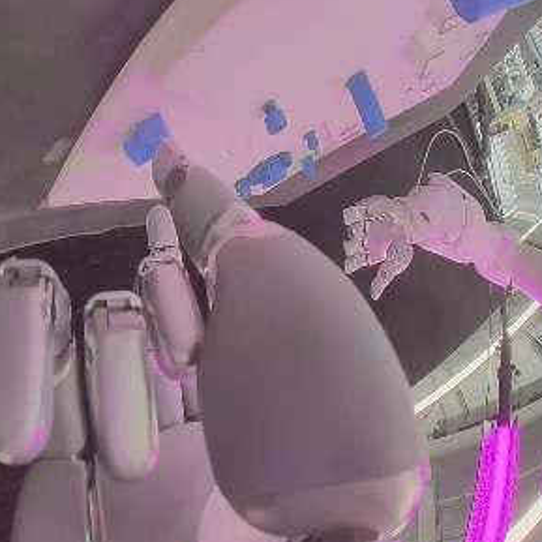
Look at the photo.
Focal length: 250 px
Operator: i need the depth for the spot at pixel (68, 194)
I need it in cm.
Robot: Depth: 13.3 cm.
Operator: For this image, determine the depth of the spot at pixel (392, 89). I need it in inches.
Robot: 9.6 in, roughly.
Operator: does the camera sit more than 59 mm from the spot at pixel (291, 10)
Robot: yes
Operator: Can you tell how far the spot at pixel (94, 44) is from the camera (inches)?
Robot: The camera is 2.6 in from the spot at pixel (94, 44).
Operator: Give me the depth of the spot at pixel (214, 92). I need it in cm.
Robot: Roughly 11.1 cm.
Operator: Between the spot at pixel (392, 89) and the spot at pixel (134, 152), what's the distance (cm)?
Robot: I'd say 27.2 cm.
